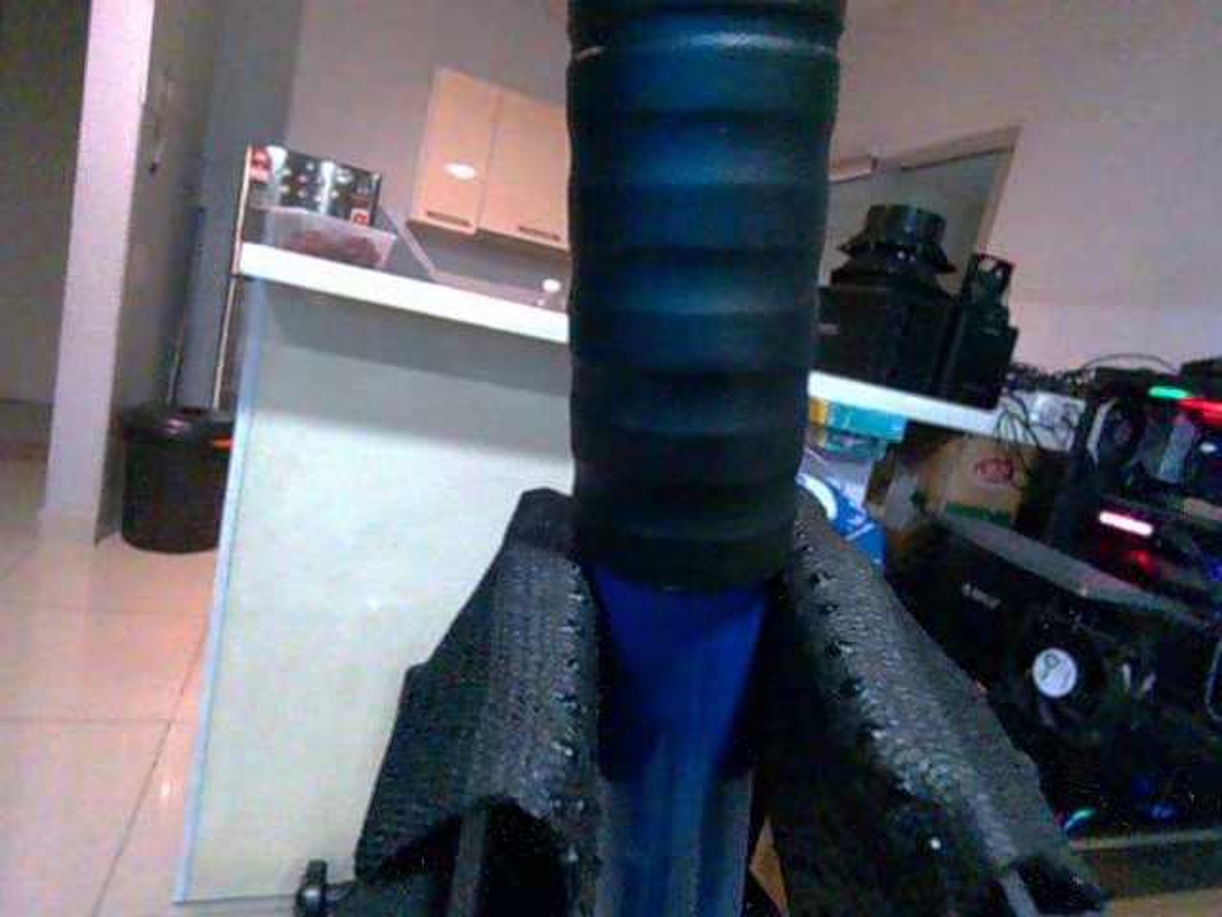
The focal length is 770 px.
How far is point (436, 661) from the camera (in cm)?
7.0
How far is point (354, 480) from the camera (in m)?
1.085
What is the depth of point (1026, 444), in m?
1.267
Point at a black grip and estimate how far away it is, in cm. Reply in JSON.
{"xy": [701, 104], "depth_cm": 6.1}
